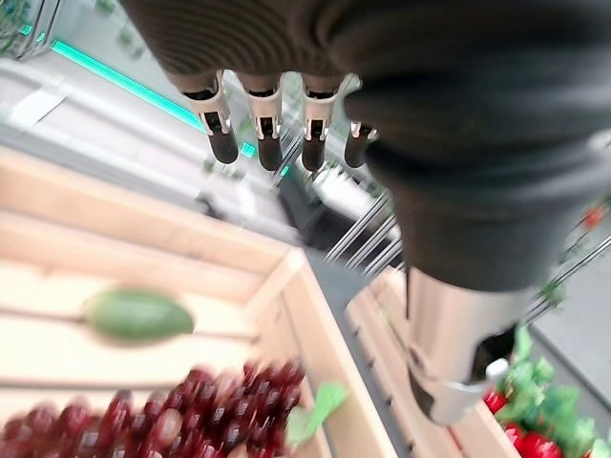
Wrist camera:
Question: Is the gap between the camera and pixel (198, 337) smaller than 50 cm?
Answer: Yes

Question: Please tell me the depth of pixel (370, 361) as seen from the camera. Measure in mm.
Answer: About 493 mm from the camera.

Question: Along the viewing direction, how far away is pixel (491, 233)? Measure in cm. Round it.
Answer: Around 6 cm.

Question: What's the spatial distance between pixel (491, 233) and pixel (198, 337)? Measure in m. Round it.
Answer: roughly 0.33 m

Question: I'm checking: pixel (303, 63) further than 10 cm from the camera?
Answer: No

